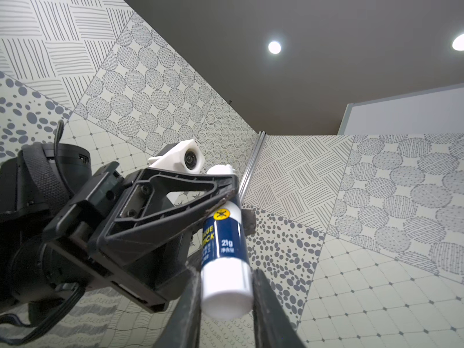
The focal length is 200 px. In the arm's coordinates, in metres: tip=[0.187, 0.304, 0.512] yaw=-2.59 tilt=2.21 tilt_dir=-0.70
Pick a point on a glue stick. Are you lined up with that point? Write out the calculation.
Glue stick: at (228, 299)
Where the gripper would land if lowered straight down: (225, 281)
Error right in the picture ≈ 0.001 m
Error up in the picture ≈ -0.015 m
Picture right, in the arm's axes = (cos(yaw), sin(yaw)) = (cos(-2.59), sin(-2.59)) = (-0.852, -0.524)
Picture up, in the arm's axes = (-sin(yaw), cos(yaw)) = (0.524, -0.852)
Move = error right × picture right + error up × picture up = 0.001 × (-0.852, -0.524) + (-0.015) × (0.524, -0.852) = (-0.009, 0.012) m
Goal = tip + move = (0.187, 0.304) + (-0.009, 0.012) = (0.178, 0.316) m
Distance to move = √((-0.009)² + 0.012²) = 0.015 m
Lined up (within 0.02 m)? 0.015 < 0.02, so yes
